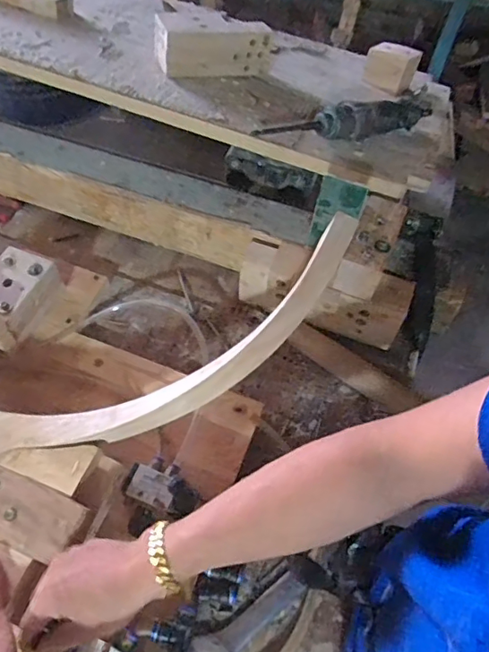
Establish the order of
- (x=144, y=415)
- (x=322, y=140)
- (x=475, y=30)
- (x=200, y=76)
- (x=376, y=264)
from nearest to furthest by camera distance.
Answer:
(x=144, y=415)
(x=376, y=264)
(x=322, y=140)
(x=200, y=76)
(x=475, y=30)

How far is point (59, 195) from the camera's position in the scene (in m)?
0.77

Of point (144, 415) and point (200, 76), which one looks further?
point (200, 76)

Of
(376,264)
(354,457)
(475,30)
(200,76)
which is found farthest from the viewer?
(475,30)

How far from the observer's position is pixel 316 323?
703 mm

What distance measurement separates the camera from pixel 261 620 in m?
0.54

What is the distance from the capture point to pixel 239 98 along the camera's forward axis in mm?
725

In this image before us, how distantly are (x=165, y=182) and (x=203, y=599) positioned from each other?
55.0cm

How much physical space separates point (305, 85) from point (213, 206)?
0.896ft

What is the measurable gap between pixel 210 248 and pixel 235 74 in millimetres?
281

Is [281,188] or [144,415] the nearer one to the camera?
[144,415]

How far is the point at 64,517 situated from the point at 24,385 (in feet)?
0.72

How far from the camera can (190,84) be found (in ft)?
2.38

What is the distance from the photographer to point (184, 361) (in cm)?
69.6

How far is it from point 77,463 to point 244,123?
1.607ft

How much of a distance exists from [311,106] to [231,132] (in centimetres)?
14.3

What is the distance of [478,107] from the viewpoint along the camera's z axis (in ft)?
5.15

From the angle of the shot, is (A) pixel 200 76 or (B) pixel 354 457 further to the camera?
(A) pixel 200 76

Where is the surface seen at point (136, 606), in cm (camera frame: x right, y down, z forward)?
(-8.7, 22.6, 40.8)

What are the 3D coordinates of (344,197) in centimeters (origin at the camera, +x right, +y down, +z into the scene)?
(11.8, -15.3, 59.4)

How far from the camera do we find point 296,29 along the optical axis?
235.8 centimetres

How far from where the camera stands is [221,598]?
0.54 meters

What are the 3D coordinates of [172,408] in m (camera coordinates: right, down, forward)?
(-0.078, 0.089, 0.538)
